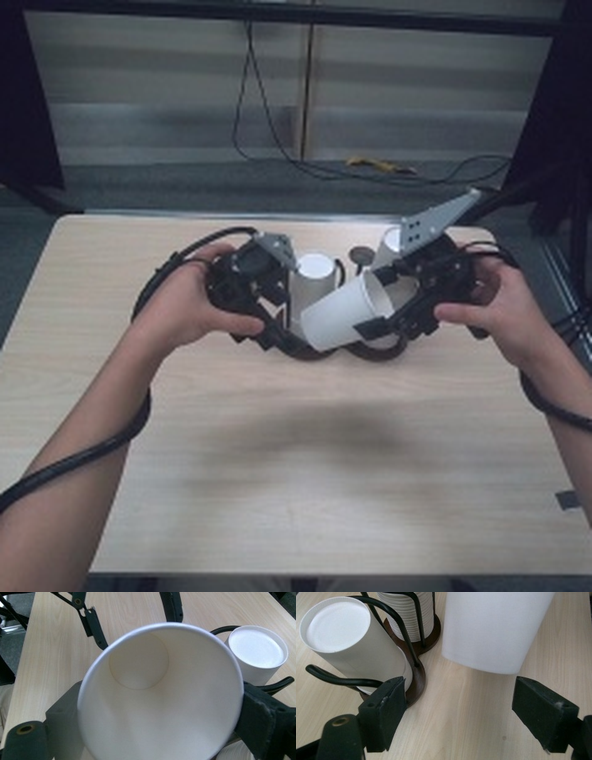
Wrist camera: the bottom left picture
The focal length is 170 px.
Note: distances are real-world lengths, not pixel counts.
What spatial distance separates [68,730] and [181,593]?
1.519 feet

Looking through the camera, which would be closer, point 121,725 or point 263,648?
point 121,725

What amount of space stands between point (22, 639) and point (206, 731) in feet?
4.879

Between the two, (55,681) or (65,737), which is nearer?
(65,737)

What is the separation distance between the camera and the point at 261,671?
15.9 centimetres

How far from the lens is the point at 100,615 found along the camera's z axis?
0.415m

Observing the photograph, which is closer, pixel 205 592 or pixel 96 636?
pixel 96 636

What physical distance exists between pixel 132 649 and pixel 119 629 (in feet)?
0.884

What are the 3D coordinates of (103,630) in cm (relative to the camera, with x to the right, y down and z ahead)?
(-10.1, -10.2, 38.8)

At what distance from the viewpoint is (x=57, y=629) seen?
0.393 meters

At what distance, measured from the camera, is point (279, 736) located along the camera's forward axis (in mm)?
65

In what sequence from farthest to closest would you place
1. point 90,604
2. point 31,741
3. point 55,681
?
point 90,604 → point 55,681 → point 31,741

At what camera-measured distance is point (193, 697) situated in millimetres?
104

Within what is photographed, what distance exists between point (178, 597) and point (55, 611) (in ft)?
1.238

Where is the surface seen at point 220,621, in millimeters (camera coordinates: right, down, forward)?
(163, -122, 392)

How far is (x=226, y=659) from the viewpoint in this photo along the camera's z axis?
78 mm

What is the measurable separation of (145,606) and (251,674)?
327mm

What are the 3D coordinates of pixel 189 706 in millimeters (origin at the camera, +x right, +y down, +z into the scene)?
(25, 18, 105)

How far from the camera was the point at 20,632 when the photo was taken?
1255mm

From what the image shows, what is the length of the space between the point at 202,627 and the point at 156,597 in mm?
147

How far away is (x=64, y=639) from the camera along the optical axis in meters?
0.376

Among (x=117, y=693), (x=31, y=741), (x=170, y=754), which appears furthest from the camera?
(x=117, y=693)

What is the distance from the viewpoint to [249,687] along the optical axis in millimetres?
83
